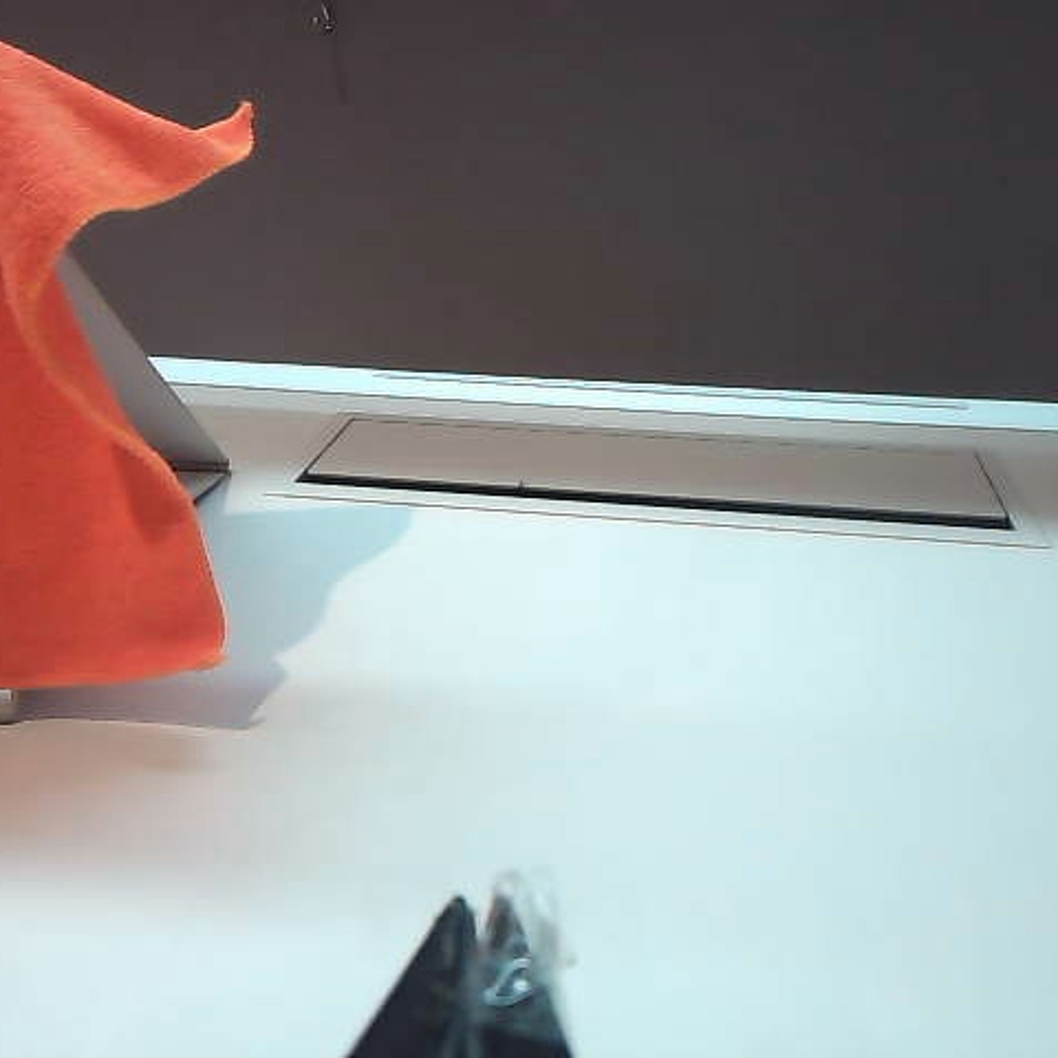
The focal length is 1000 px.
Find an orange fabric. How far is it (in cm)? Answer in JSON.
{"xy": [34, 545], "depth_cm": 34.0}
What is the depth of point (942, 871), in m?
0.305
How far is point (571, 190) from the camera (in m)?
0.567
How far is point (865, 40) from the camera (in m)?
0.510
